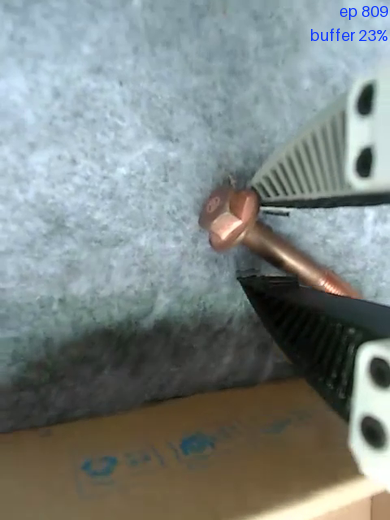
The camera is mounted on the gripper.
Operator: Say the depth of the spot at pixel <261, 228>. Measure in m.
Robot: 0.123
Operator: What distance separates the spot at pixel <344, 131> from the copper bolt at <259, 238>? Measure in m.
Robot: 0.050
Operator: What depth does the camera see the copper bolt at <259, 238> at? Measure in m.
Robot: 0.123
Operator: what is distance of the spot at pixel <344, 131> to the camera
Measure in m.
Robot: 0.079
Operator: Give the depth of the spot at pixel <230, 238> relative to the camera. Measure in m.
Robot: 0.116
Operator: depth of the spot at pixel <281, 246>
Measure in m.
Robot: 0.126
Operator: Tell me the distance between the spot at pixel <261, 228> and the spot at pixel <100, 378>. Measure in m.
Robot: 0.070
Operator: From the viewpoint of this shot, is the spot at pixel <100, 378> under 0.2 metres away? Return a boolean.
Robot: true
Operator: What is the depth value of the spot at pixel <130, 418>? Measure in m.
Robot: 0.113
